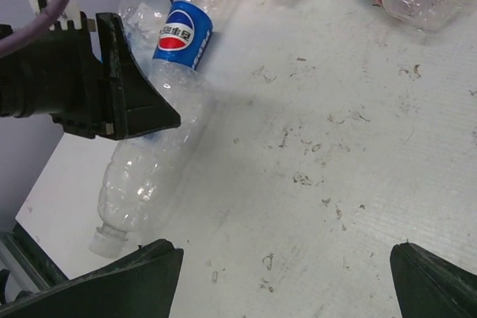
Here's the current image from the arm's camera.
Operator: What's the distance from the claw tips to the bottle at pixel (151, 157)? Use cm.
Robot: 36.1 cm
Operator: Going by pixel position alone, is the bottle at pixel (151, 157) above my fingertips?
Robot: yes
